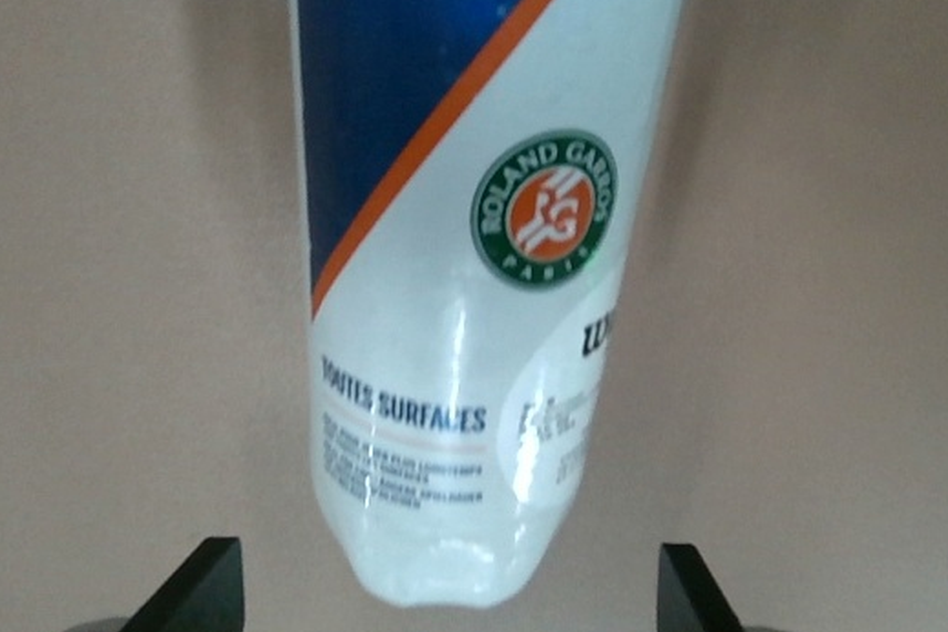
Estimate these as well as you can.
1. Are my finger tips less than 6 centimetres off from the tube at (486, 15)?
no
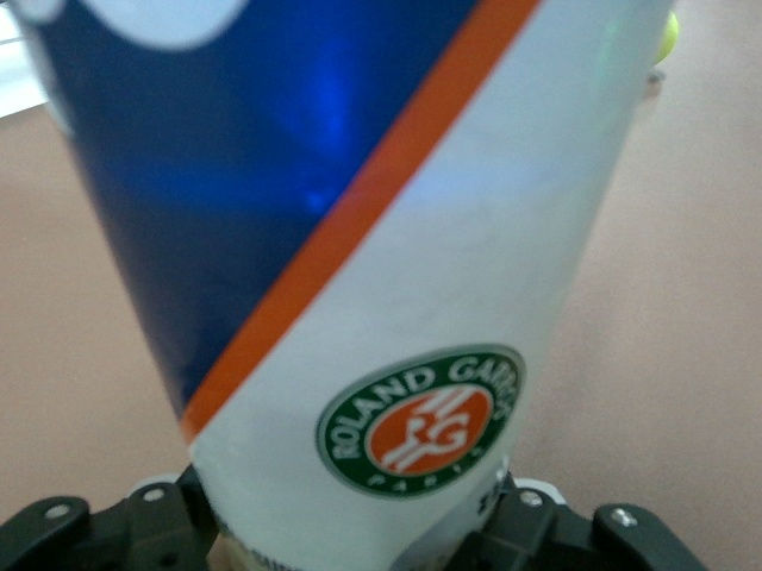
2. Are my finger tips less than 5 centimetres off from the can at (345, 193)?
no
